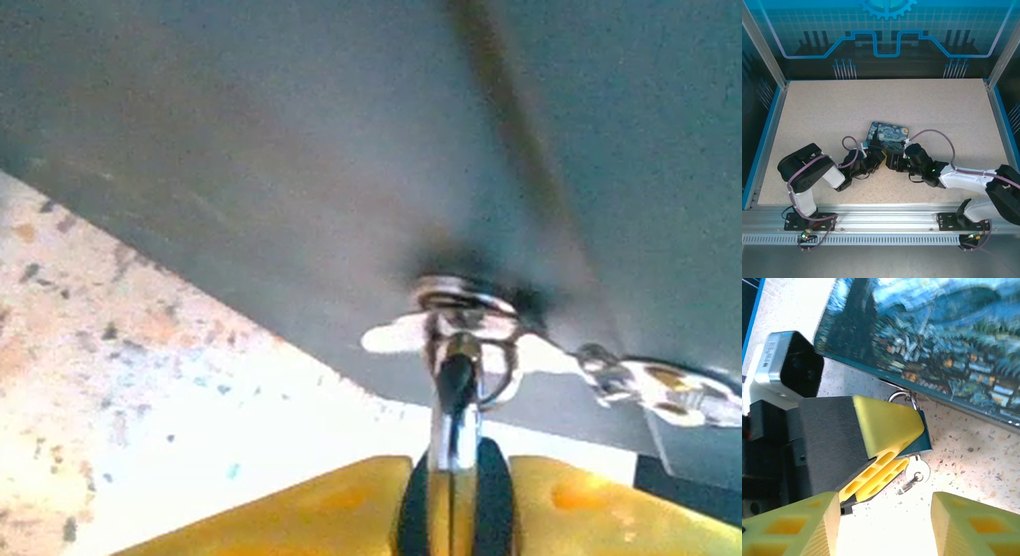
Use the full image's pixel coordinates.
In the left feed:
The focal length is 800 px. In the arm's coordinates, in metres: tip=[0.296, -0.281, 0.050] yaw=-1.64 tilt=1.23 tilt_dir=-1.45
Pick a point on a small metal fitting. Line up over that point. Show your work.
Small metal fitting: pixel (460, 319)
Where the gripper would land: (177, 430)
Error right in the picture ~ -0.005 m (measured in the arm's xy plane; from this camera angle, the point appears right of the landing spot)
Error up in the picture ~ 0.026 m
Picture right, in the arm's axes = (cos(yaw), sin(yaw)) = (cos(-1.64), sin(-1.64)) = (-0.069, -0.998)
Picture up, in the arm's axes = (-sin(yaw), cos(yaw)) = (0.998, -0.069)
Move = error right * picture right + error up * picture up = -0.005 * (-0.069, -0.998) + 0.026 * (0.998, -0.069) = (0.026, 0.003) m
Goal = tip + move = (0.296, -0.281) + (0.026, 0.003) = (0.322, -0.278) m
Distance to move = sqrt(0.026**2 + 0.003**2) = 0.026 m
Lined up before the move (within 0.02 m)? 0.026 >= 0.02, so no
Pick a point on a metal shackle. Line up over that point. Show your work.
Metal shackle: pixel (453, 431)
Where the gripper would land: (177, 430)
Error right in the picture ~ -0.012 m (measured in the arm's xy plane; from this camera angle, the point appears right of the landing spot)
Error up in the picture ~ 0.017 m
Picture right, in the arm's axes = (cos(yaw), sin(yaw)) = (cos(-1.64), sin(-1.64)) = (-0.069, -0.998)
Picture up, in the arm's axes = (-sin(yaw), cos(yaw)) = (0.998, -0.069)
Move = error right * picture right + error up * picture up = -0.012 * (-0.069, -0.998) + 0.017 * (0.998, -0.069) = (0.018, 0.011) m
Goal = tip + move = (0.296, -0.281) + (0.018, 0.011) = (0.314, -0.270) m
Distance to move = sqrt(0.018**2 + 0.011**2) = 0.021 m
Lined up before the move (within 0.02 m)? 0.021 >= 0.02, so no
